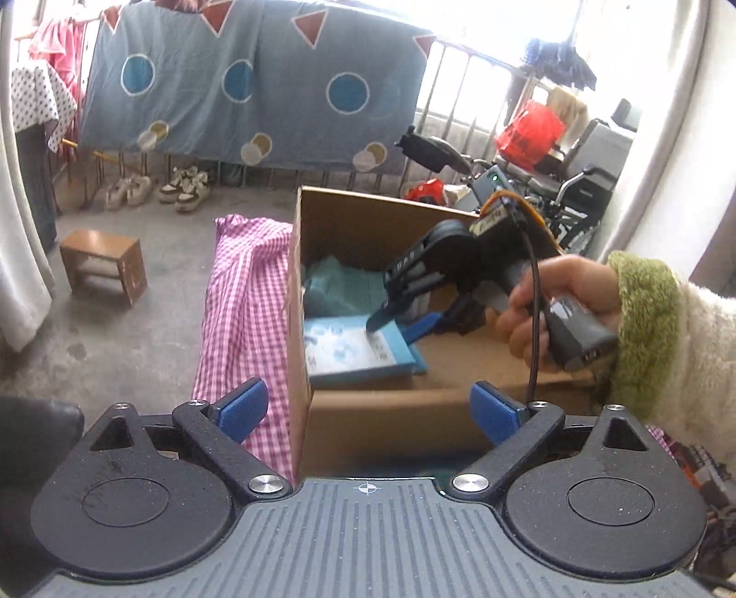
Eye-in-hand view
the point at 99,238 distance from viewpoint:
0.81 m
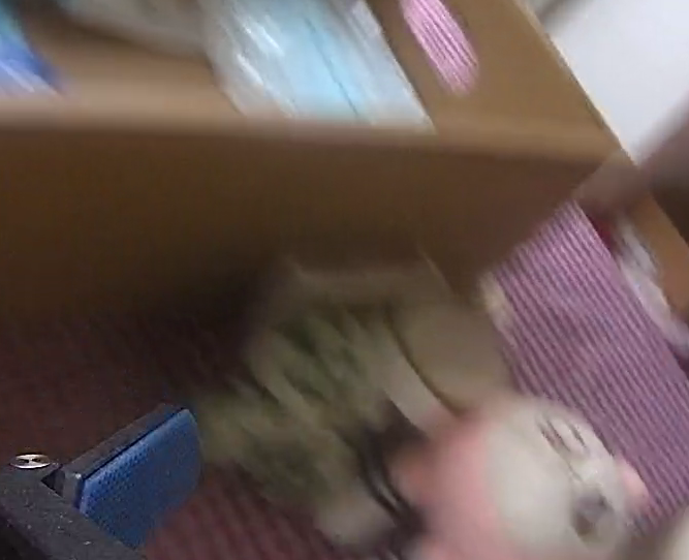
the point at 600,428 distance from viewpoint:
0.41 m
